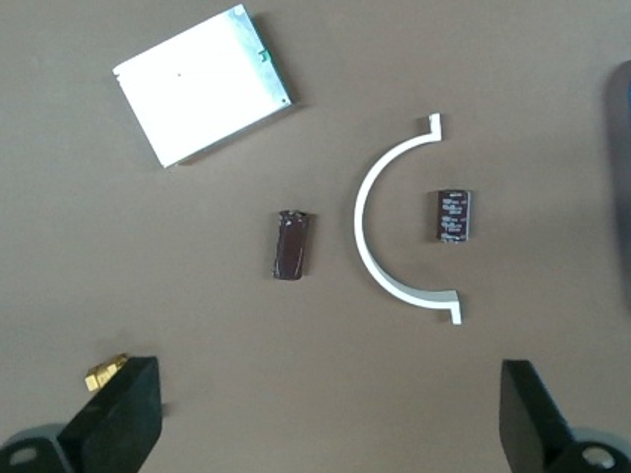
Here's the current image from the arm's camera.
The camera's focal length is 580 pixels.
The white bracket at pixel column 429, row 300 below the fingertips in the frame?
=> No.
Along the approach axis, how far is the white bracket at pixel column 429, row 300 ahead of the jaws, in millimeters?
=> The white bracket at pixel column 429, row 300: 378 millimeters.
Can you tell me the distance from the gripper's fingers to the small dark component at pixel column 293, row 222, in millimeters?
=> 380 millimeters away.
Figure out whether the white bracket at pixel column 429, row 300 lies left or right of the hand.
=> Pretty sure it's right.
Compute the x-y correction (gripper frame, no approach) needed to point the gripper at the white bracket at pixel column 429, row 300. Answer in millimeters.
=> Go 69 millimeters to the right and 92 millimeters down.
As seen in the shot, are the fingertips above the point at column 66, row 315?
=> No.
